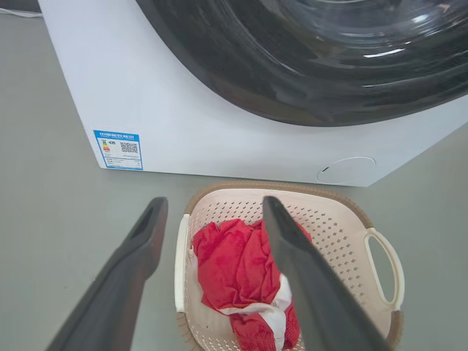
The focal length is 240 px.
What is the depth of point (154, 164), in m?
0.500
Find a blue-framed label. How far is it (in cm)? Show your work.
Position in the image: (119, 144)
Endpoints: (99, 149), (140, 151)
Size in pixels = sqrt((140 - 99)^2 + (151 - 149)^2) = 41 px
True size ≈ 7.6 cm
Distance from the camera = focal length * true size / size in pixels = 240 * 7.6 / 41 = 44.5 cm
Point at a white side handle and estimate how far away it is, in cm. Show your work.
Position in the image: (182, 239)
Endpoints: (178, 312), (183, 216)
Size in pixels = sqrt((183 - 178)^2 + (312 - 216)^2) = 96 px
True size ≈ 12.0 cm
Distance from the camera = focal length * true size / size in pixels = 240 * 12.0 / 96 = 30.0 cm
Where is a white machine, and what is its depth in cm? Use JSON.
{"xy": [162, 126], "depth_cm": 39.3}
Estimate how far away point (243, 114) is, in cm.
36.6
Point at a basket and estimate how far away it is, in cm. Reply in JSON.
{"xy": [333, 220], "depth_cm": 42.3}
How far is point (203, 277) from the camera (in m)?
0.426
